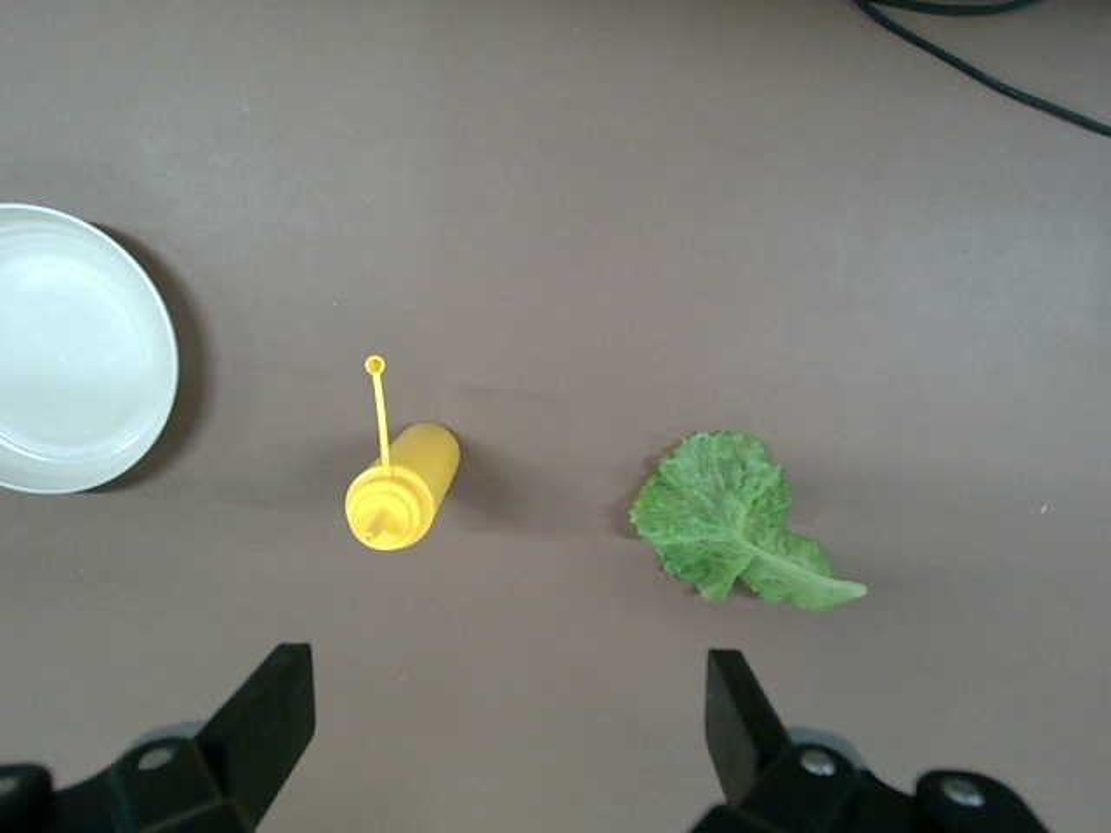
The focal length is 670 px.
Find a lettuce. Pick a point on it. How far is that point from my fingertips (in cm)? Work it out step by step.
Where the fingertips would meet: at (515, 663), depth ≈ 16.4 cm
Lettuce: at (712, 511), depth ≈ 48.4 cm
Ahead = object depth - fingertip depth = 48.4 - 16.4 = 32.0 cm
Right of the fingertips ≈ 12.1 cm
Down from the fingertips ≈ 0.6 cm
Distance = √(ahead² + right² + down²) = √(32.0² + 12.1² + 0.6²) = 34.2 cm
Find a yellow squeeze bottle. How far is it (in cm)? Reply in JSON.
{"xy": [394, 498], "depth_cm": 34.5}
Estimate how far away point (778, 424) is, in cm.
49.1
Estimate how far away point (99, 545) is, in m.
0.510
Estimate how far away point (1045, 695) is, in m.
0.528
